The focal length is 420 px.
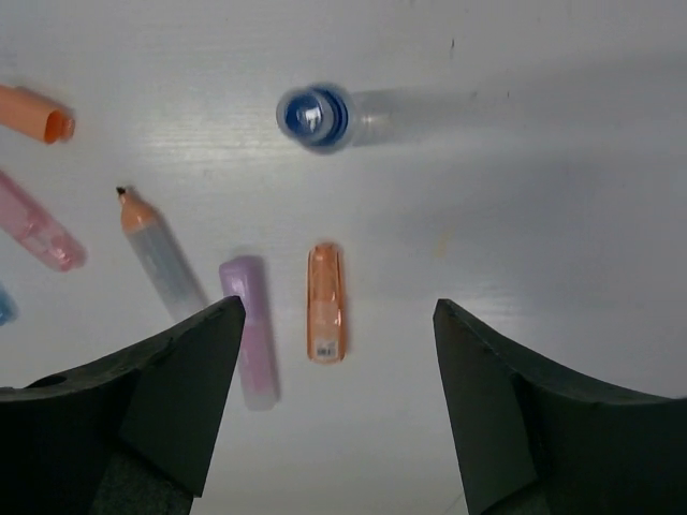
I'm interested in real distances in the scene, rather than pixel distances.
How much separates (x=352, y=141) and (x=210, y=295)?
14.7cm

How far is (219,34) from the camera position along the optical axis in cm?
25.1

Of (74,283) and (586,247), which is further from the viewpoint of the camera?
(74,283)

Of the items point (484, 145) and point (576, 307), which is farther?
point (576, 307)

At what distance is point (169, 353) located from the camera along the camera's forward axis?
94mm

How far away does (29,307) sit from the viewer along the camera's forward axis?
0.313 m

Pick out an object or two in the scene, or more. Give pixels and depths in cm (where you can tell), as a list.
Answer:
- orange marker (324,304): 28.5 cm
- blue-capped clear bottle (317,114)

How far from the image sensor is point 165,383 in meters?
0.092

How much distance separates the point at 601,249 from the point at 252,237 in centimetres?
23.0

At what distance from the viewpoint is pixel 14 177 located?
285mm

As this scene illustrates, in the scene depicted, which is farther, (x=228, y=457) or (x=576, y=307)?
(x=228, y=457)

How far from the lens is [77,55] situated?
259mm

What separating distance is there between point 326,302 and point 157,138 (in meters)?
0.153

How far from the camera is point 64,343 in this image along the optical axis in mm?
321

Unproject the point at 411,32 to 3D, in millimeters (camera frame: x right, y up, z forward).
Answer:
(34, 129, 244)

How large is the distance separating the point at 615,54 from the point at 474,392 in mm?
236

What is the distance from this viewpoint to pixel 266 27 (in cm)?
24.8

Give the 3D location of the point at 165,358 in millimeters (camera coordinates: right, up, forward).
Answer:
(-41, -23, 92)
